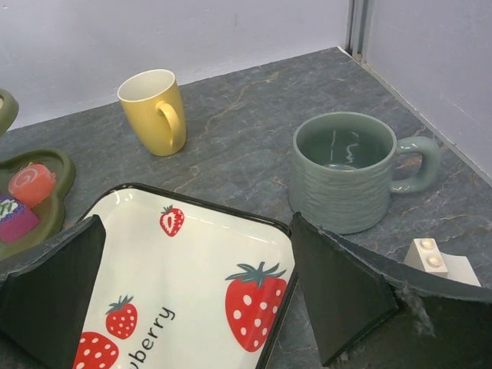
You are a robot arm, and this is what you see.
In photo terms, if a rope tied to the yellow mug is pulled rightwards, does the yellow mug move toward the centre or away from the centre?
Toward the centre
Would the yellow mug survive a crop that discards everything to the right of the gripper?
Yes
